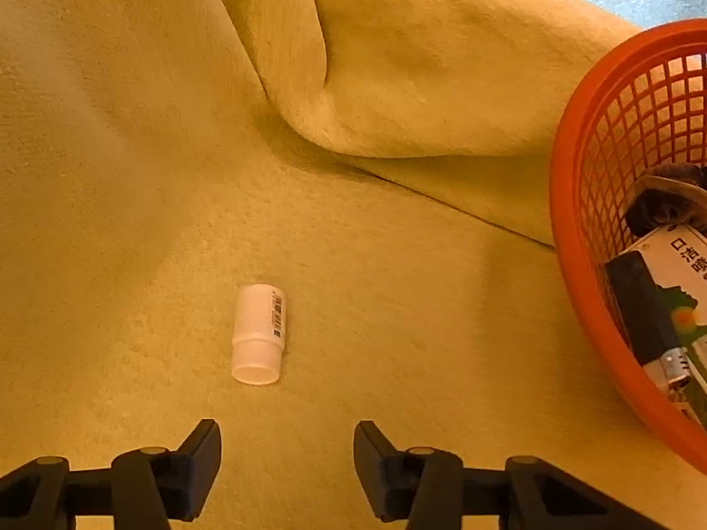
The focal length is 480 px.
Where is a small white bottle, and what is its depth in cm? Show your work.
Position in the image: (261, 335)
Edge pixels: (258, 283), (258, 385)
Apparent size = 385 - 283 = 102 px
Physical size: about 5.2 cm
Depth = focal length * physical size / apparent size = 480 * 5.2 / 102 = 24.5 cm
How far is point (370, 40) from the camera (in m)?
0.260
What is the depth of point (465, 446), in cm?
23.2
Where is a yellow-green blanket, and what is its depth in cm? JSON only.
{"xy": [49, 167], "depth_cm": 16.4}
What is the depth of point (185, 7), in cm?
19.2
